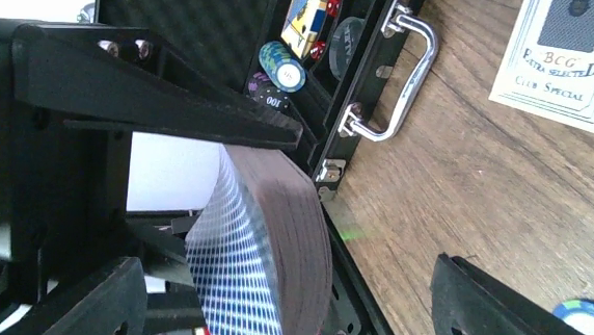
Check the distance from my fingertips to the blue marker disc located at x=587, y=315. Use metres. 0.190 metres
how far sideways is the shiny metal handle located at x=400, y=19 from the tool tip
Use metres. Right 0.085 metres
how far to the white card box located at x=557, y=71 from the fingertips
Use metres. 0.187 metres
